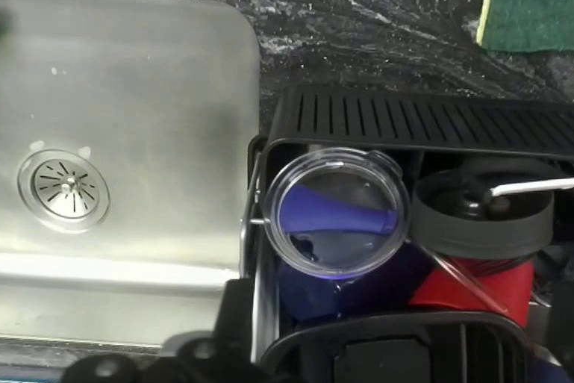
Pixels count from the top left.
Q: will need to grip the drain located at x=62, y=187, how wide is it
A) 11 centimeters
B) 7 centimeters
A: A)
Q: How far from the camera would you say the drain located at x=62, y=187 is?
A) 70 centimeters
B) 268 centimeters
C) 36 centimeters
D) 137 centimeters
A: A)
